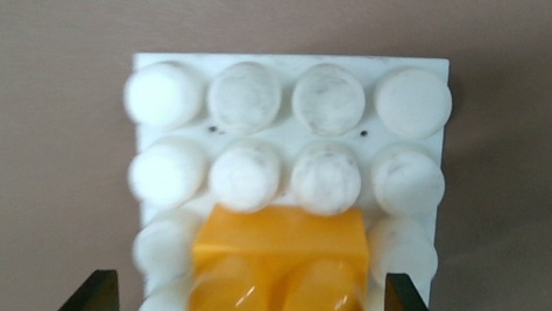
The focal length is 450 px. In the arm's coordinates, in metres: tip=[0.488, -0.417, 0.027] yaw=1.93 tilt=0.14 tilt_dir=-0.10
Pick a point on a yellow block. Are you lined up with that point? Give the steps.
Yellow block: pixel (287, 266)
Spot straight below the gripper: (253, 281)
Error right in the image ~ 0.013 m
Error up in the image ~ 0.012 m
Image right, in the arm's axes = (cos(yaw), sin(yaw)) = (cos(1.93), sin(1.93)) = (-0.352, 0.936)
Image up, in the arm's axes = (-sin(yaw), cos(yaw)) = (-0.936, -0.352)
Move = error right * image right + error up * image up = 0.013 * (-0.352, 0.936) + 0.012 * (-0.936, -0.352) = (-0.016, 0.008) m
Target = tip + move = (0.488, -0.417) + (-0.016, 0.008) = (0.472, -0.409) m
Distance to move = sqrt((-0.016)**2 + 0.008**2) = 0.018 m
Lined up (within 0.02 m)? 0.018 < 0.02, so yes
